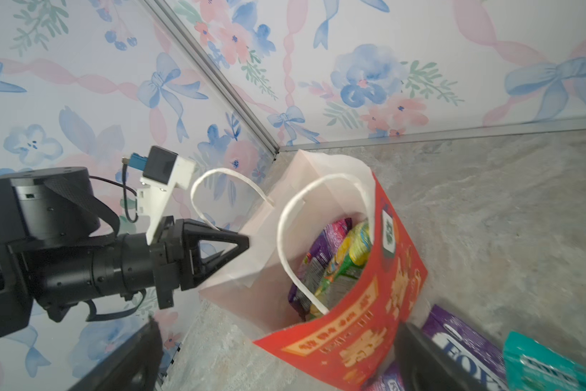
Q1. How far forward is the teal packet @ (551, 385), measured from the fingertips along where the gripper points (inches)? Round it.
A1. 3 in

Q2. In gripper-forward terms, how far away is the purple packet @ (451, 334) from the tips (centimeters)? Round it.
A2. 15 cm

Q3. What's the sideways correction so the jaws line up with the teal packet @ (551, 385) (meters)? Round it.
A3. 0.28 m right

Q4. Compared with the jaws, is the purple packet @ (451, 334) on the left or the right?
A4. right

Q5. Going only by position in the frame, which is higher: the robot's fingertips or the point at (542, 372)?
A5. the robot's fingertips

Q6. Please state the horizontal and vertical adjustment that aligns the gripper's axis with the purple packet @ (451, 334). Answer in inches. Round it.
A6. 9 in right, 8 in down

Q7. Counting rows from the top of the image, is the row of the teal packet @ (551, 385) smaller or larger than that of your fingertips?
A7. larger

